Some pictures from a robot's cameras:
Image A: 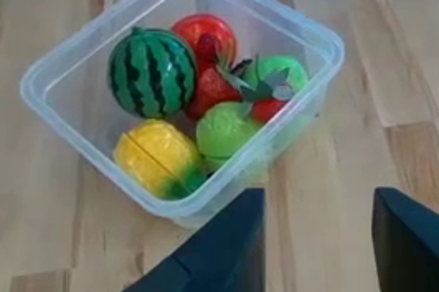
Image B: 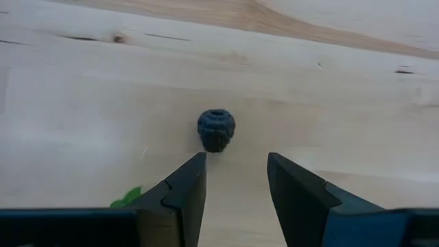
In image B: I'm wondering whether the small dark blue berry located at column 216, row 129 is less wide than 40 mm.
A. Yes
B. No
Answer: A
